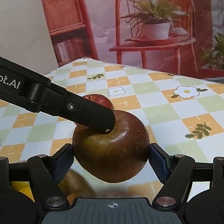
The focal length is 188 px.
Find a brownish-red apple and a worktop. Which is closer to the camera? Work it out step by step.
Brownish-red apple: at (111, 149), depth ≈ 12.0 cm
Worktop: at (207, 108), depth ≈ 31.4 cm
Comparison: 12.0 < 31.4
Answer: brownish-red apple
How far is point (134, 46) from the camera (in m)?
0.92
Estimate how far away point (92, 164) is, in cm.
12.4
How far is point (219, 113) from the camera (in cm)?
29.3
